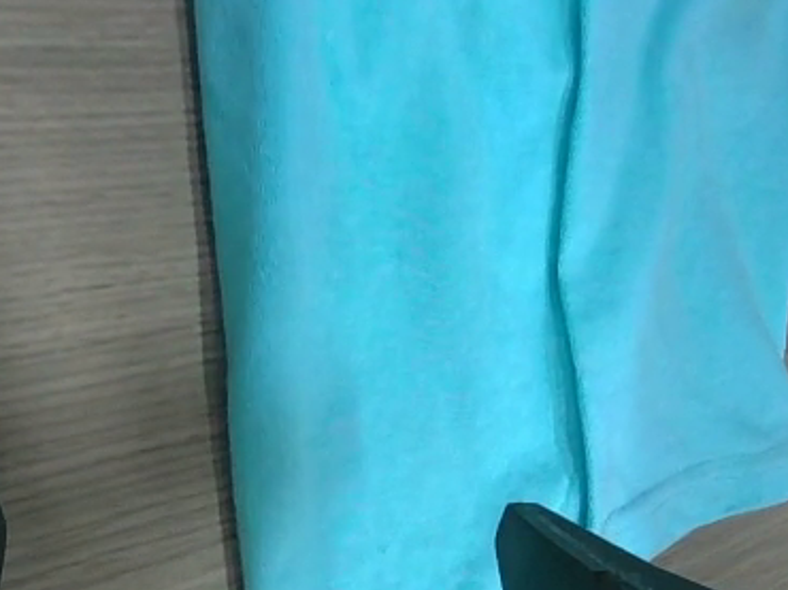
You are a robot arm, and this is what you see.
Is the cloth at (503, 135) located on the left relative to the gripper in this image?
No.

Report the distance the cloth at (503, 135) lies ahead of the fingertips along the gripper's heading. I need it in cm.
9.6 cm.

